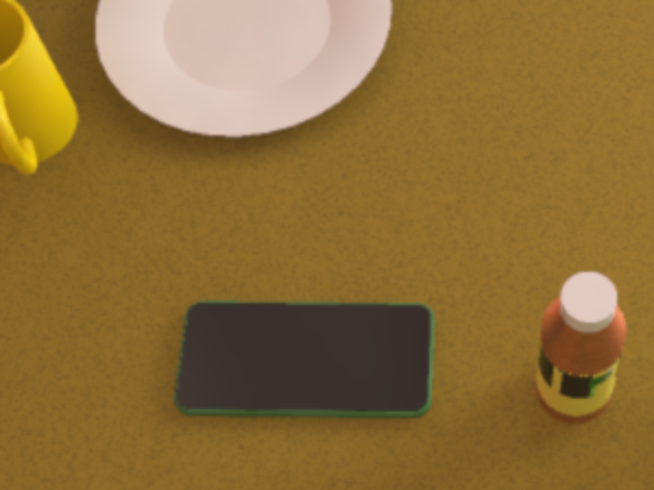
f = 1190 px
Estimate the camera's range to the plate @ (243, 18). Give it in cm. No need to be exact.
90 cm
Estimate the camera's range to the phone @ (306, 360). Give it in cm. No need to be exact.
76 cm
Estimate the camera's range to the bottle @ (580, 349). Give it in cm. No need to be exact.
63 cm
